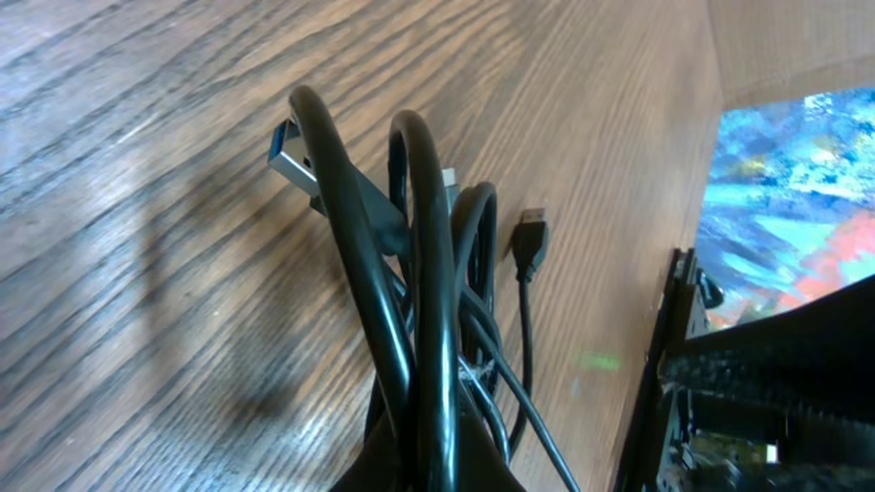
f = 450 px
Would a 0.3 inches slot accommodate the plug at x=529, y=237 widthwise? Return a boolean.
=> false
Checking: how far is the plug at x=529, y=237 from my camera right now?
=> about 238 millimetres
